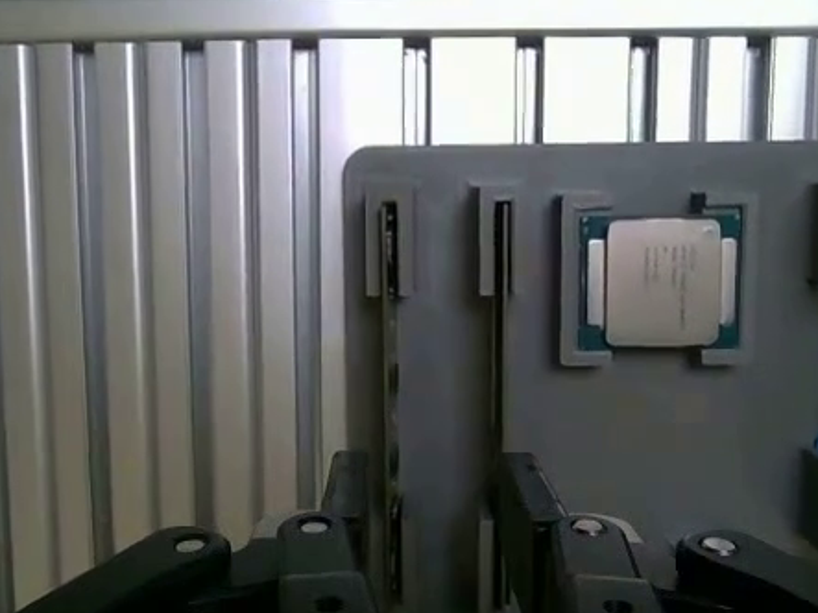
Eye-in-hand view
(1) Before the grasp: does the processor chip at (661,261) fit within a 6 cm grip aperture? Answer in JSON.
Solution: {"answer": true}
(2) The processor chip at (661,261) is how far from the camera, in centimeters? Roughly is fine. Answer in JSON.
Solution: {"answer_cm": 24}
